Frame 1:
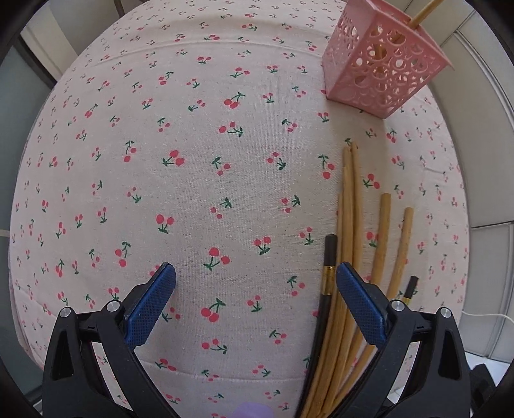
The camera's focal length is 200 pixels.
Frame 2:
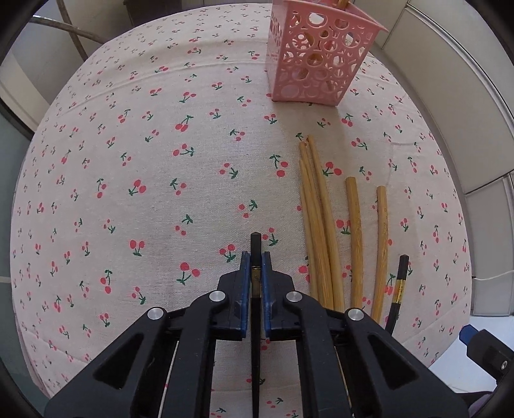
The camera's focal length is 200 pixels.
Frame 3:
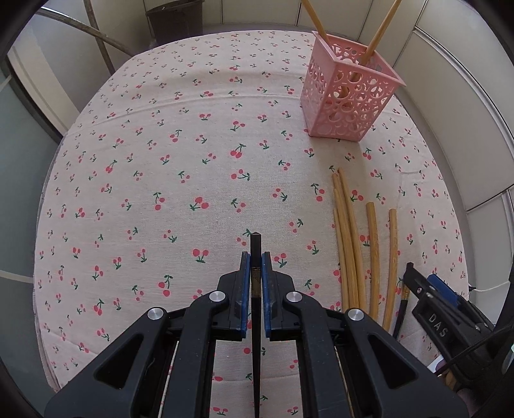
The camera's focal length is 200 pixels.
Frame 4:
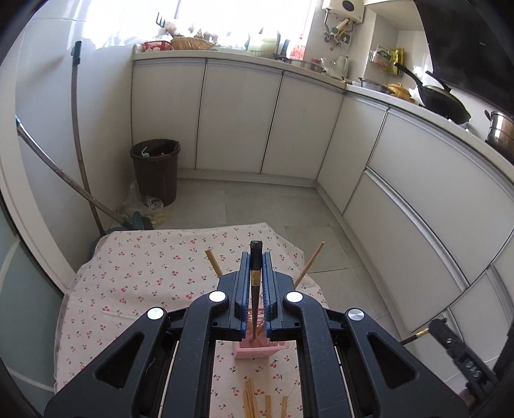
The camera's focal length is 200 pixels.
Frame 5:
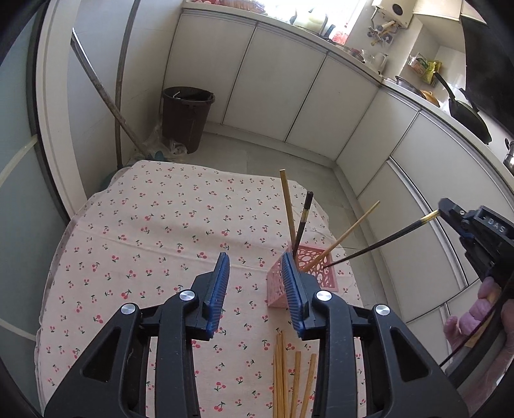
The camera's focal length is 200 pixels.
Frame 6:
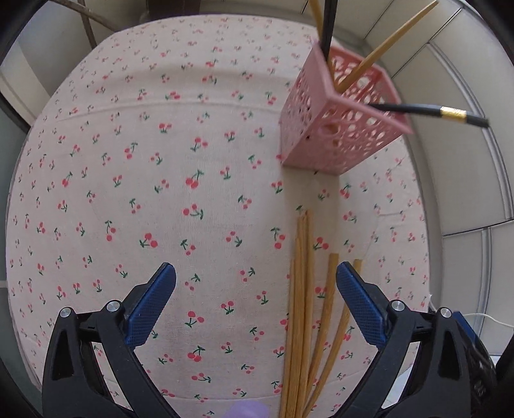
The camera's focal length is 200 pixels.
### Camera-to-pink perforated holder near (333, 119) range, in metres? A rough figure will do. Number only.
0.11

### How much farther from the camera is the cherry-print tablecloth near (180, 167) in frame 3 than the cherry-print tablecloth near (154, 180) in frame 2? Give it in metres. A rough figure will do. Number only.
0.05

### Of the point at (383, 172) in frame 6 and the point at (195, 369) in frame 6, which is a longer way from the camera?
point at (383, 172) in frame 6

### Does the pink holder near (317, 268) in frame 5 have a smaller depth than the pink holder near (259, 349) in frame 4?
No.

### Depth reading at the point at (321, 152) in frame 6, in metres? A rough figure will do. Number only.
0.15

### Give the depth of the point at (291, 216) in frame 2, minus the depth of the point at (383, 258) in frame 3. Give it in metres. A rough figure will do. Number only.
-0.03

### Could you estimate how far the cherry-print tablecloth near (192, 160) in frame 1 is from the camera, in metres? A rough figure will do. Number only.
0.13

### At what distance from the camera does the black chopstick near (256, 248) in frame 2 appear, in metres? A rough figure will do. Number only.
0.12

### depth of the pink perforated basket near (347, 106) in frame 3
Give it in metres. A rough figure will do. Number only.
0.16

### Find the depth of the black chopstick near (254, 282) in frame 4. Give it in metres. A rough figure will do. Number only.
0.12

